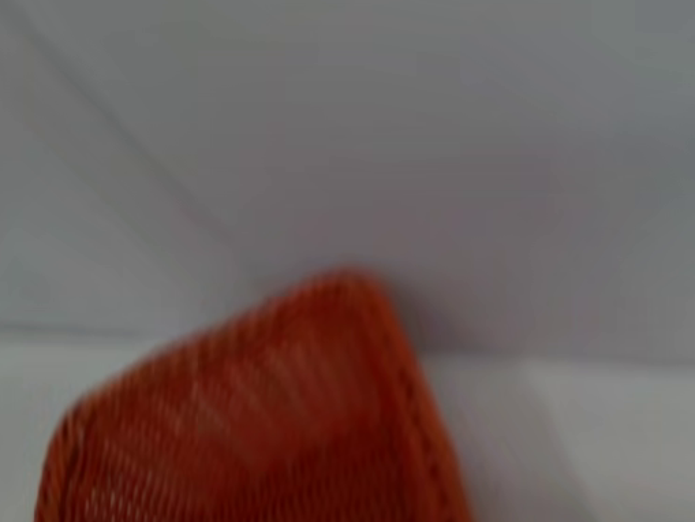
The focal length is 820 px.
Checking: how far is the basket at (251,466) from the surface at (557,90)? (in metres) I'd say 0.31 m.
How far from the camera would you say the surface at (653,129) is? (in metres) Estimated at 0.31 m.
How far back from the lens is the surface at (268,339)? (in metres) Close to 0.48 m.
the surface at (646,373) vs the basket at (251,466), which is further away The basket at (251,466), by depth.
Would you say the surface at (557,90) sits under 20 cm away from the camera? No.
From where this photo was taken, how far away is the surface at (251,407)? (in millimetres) That's 503 mm.
